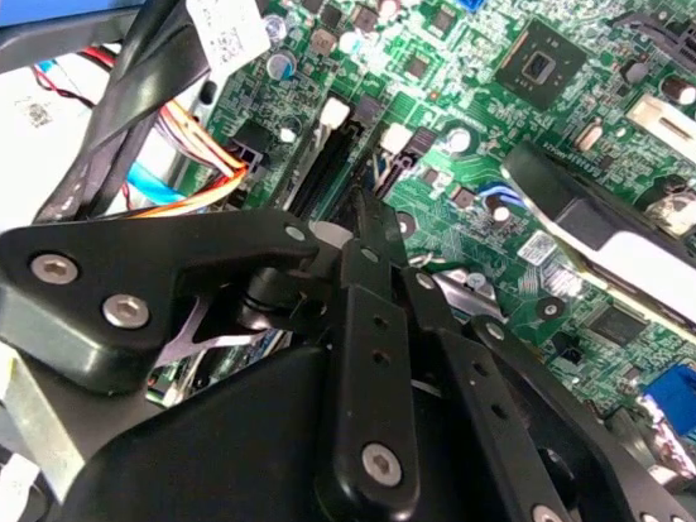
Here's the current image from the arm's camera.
Question: What is the direct line distance between the spot at pixel (534, 147) and the spot at pixel (543, 144), in mm? Format: JSON
Answer: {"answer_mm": 33}

Question: So which is further, the spot at pixel (336, 272) or the spot at pixel (534, 147)? Format: JSON
Answer: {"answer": "spot at pixel (534, 147)"}

Question: What's the camera's distance to the spot at pixel (543, 144), in mm? Format: JSON
Answer: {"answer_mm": 176}

Question: is the spot at pixel (454, 341) closer than 200 millimeters to the camera
Format: JSON
Answer: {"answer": true}

Question: Let me know the depth of the spot at pixel (534, 205). (Unit: mm) Format: JSON
Answer: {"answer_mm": 126}

Question: distance from camera to the spot at pixel (393, 360), in mm? Format: JSON
Answer: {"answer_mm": 87}

Question: Is it more than 90 millimeters from the camera to the spot at pixel (133, 172)? Format: JSON
Answer: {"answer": true}

